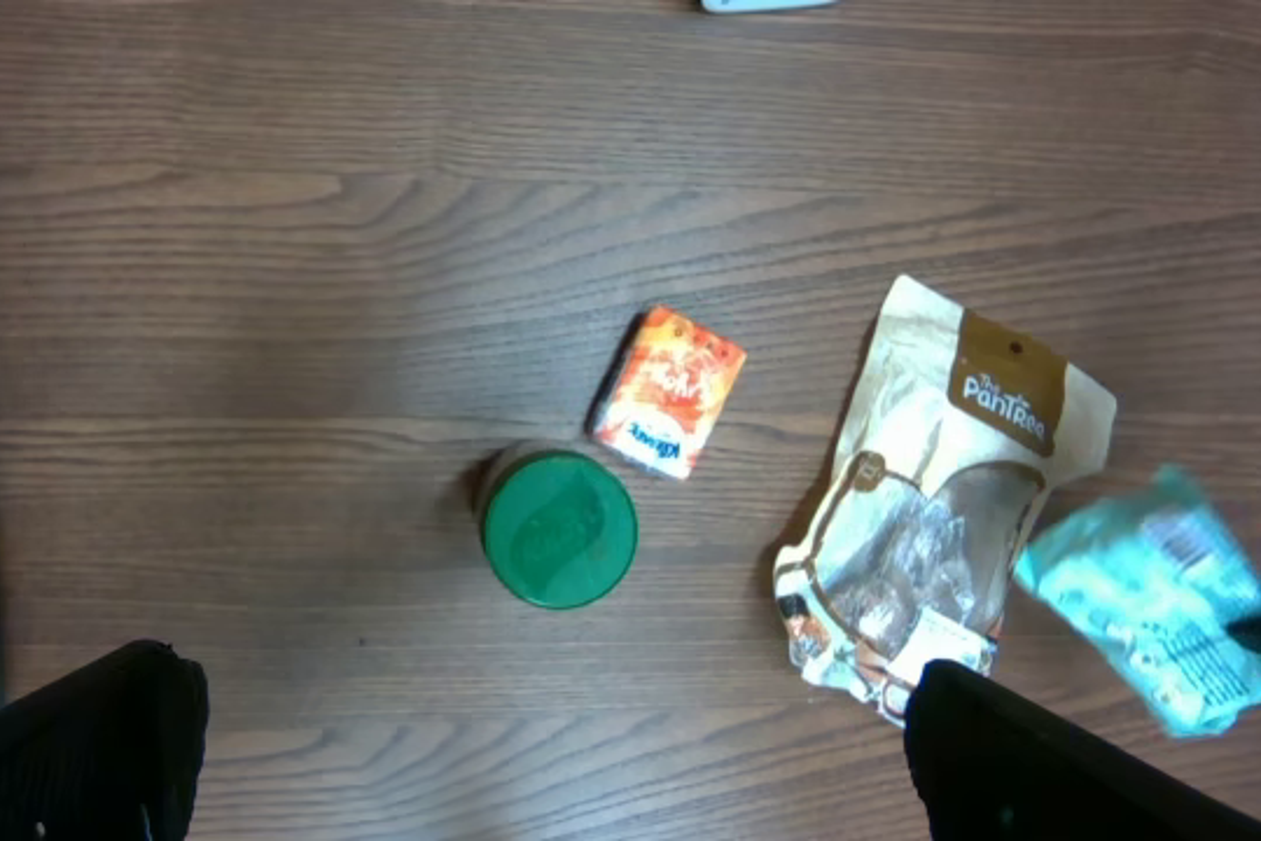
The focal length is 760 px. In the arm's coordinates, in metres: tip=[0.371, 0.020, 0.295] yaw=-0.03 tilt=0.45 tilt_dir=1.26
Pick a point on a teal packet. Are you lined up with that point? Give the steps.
Teal packet: at (1140, 571)
Spot straight below the gripper: (468, 473)
Offset right in the picture ≈ 0.283 m
Offset up in the picture ≈ -0.032 m
Picture right, in the arm's axes = (cos(yaw), sin(yaw)) = (cos(-0.03), sin(-0.03)) = (1.000, -0.030)
Picture up, in the arm's axes = (-sin(yaw), cos(yaw)) = (0.030, 1.000)
Move = offset right × picture right + offset up × picture up = 0.283 × (1.000, -0.030) + (-0.032) × (0.030, 1.000) = (0.282, -0.040) m
Target = tip + move = (0.371, 0.020) + (0.282, -0.040) = (0.653, -0.020) m
Length of the move = √(0.282² + (-0.040)²) = 0.285 m
Lined up (within 0.02 m)? 0.285 ≥ 0.02, so no
